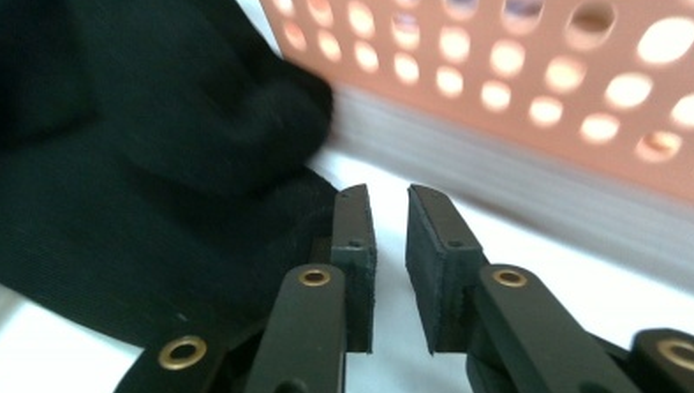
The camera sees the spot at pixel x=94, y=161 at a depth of 12.8 centimeters.
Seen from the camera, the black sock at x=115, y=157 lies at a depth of 12.7 centimeters.
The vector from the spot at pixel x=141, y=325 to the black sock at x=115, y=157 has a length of 6.1 centimeters.
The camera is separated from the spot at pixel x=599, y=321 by 10.3 centimeters.
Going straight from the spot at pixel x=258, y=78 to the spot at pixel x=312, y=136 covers 3.2 centimeters.
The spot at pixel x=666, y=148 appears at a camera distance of 9.9 centimeters.
